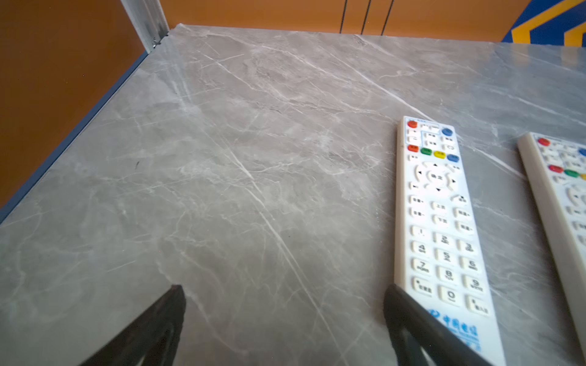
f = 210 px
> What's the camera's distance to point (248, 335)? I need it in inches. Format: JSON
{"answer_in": 4.9}
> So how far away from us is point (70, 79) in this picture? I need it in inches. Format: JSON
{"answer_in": 8.8}
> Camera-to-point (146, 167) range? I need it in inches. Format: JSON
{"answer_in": 7.5}
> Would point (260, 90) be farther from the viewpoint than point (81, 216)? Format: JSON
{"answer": true}
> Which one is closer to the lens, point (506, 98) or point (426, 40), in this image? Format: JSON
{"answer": "point (506, 98)"}
